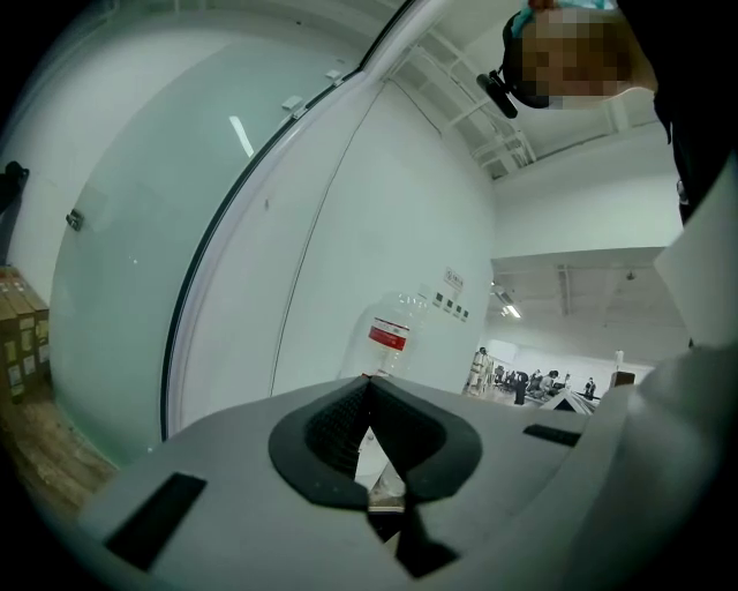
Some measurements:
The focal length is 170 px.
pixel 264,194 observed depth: 0.63m
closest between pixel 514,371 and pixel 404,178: Pixel 404,178
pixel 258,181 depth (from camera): 0.44m
